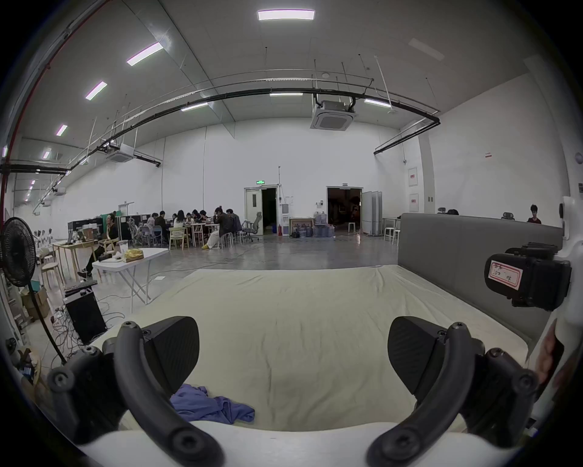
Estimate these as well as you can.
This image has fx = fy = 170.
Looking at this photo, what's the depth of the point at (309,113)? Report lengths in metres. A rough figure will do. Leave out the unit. 6.3
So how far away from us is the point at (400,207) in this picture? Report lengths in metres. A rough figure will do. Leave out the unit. 7.3
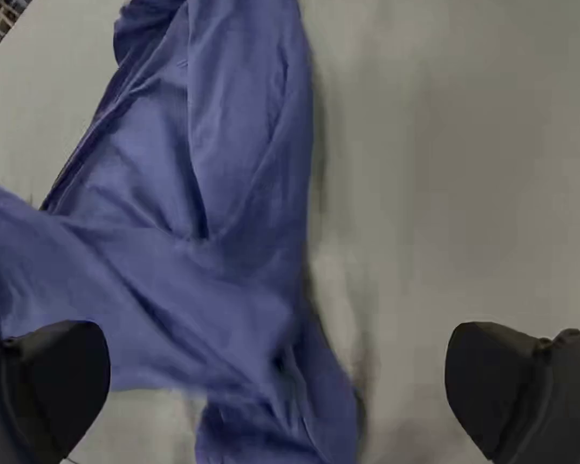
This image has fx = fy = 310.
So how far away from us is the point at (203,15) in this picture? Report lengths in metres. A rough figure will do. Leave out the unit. 0.2
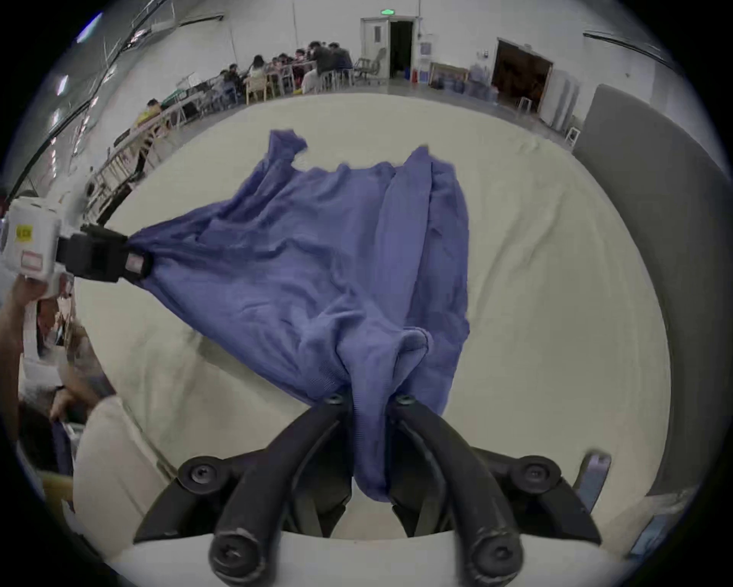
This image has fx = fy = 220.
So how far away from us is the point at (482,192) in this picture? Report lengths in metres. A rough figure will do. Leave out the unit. 0.3
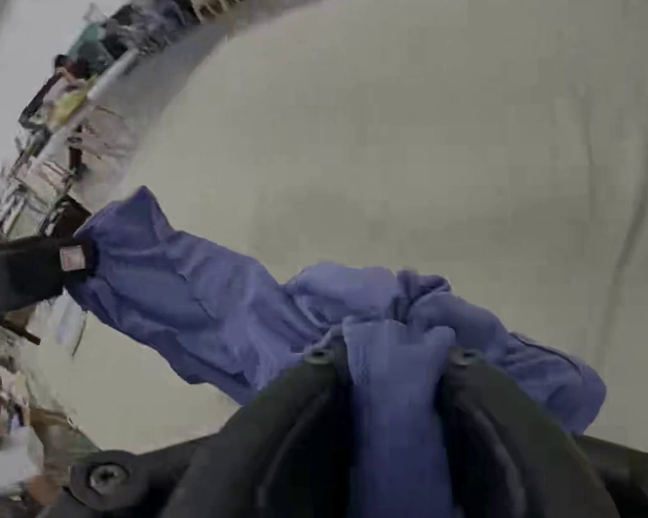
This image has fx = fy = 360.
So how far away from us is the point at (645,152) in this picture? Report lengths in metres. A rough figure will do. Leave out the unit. 0.3
